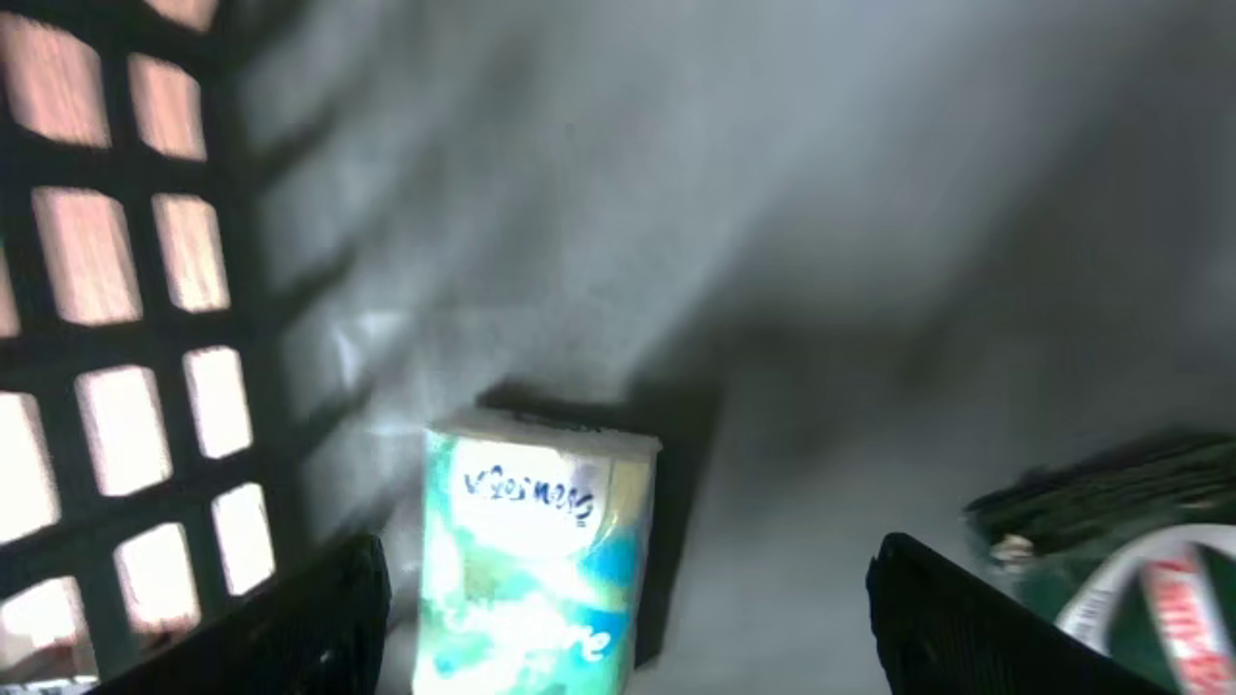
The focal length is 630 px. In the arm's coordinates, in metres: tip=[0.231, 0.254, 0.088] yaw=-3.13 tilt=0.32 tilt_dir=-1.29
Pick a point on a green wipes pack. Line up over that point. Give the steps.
Green wipes pack: pixel (537, 485)
Spot straight below the gripper: (636, 469)
Offset right in the picture ≈ -0.022 m
Offset up in the picture ≈ -0.004 m
Picture right, in the arm's axes = (cos(yaw), sin(yaw)) = (cos(-3.13), sin(-3.13)) = (-1.000, -0.012)
Picture up, in the arm's axes = (-sin(yaw), cos(yaw)) = (0.012, -1.000)
Move = offset right × picture right + offset up × picture up = -0.022 × (-1.000, -0.012) + (-0.004) × (0.012, -1.000) = (0.022, 0.004) m
Target = tip + move = (0.231, 0.254) + (0.022, 0.004) = (0.253, 0.258) m
Distance to move = √(0.022² + 0.004²) = 0.022 m
Already lined up (within 0.02 m)? 0.022 ≥ 0.02, so no
